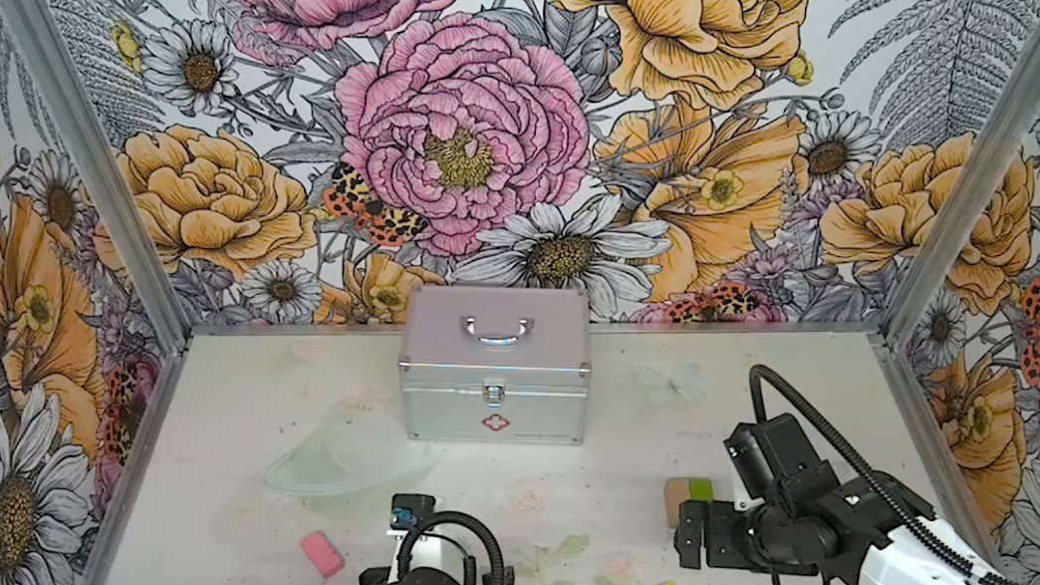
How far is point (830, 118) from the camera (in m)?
0.999
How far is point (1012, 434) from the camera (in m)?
1.009
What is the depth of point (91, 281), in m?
1.029
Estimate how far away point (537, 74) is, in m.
0.953
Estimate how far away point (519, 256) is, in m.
1.163
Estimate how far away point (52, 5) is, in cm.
88.2
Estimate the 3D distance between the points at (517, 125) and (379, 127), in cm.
18.4
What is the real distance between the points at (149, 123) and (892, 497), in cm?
97.8
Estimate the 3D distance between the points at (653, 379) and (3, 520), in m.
0.872
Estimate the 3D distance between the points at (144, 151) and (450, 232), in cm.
43.0
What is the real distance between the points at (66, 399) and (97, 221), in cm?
26.4
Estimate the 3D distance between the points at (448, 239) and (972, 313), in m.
0.772
